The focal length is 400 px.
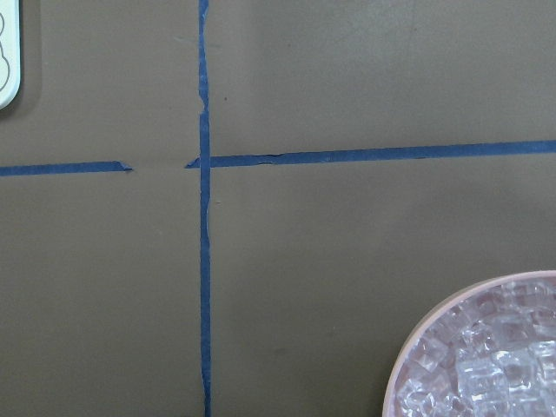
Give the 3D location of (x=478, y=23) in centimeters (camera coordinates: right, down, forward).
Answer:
(16.5, -15.2, 33.1)

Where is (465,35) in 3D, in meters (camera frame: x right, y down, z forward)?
(0.154, -0.143, 0.333)

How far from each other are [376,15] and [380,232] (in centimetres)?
18.7

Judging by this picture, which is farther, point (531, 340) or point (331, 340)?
point (331, 340)

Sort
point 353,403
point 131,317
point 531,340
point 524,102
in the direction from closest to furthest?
1. point 531,340
2. point 524,102
3. point 353,403
4. point 131,317

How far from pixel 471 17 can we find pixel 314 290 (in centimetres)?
26.5

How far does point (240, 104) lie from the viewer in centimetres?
36.8

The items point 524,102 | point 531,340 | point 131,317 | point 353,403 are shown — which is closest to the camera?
point 531,340

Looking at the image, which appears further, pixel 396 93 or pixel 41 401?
pixel 41 401

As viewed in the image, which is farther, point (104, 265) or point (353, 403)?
point (104, 265)

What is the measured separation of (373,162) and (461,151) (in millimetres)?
72

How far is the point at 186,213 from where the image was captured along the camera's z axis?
0.38 metres

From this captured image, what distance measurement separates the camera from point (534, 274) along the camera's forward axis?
0.23 m

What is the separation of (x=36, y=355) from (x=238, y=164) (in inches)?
11.21

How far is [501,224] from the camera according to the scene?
0.33 meters

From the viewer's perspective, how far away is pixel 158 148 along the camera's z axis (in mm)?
383

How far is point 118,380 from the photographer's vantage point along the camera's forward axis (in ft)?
1.28

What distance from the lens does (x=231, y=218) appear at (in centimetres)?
37.0

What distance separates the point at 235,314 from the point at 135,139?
19.3 cm

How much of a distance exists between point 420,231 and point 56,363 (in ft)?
1.23

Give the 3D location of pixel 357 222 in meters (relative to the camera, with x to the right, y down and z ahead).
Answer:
(0.068, 0.014, 0.348)

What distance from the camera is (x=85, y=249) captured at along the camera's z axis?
15.63 inches

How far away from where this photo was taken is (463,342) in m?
0.28
